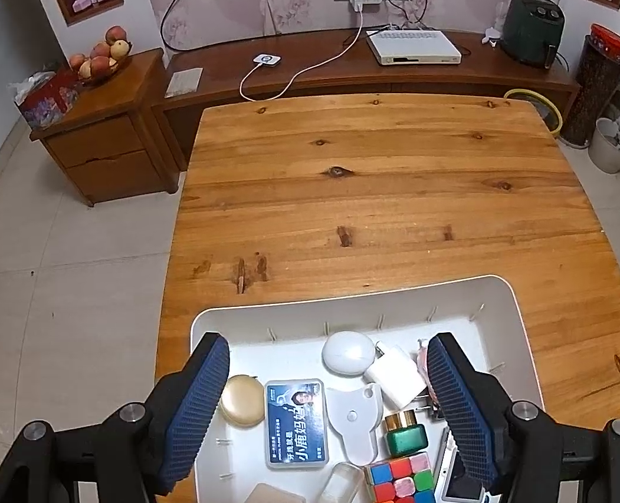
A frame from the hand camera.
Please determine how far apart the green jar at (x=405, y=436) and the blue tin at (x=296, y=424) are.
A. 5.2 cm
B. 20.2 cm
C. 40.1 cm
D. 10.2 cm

D

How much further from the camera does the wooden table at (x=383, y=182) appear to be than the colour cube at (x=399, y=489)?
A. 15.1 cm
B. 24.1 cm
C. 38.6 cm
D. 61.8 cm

B

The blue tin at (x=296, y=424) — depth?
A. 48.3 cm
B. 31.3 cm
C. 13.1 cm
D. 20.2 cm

B

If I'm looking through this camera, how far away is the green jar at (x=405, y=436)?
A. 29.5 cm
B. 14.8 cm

A

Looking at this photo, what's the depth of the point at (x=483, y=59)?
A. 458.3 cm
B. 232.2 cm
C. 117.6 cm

C

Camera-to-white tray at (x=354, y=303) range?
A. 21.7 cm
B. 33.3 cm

B

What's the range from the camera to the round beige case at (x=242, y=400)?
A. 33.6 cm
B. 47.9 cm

A

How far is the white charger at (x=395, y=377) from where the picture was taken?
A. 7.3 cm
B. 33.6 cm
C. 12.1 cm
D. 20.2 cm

B

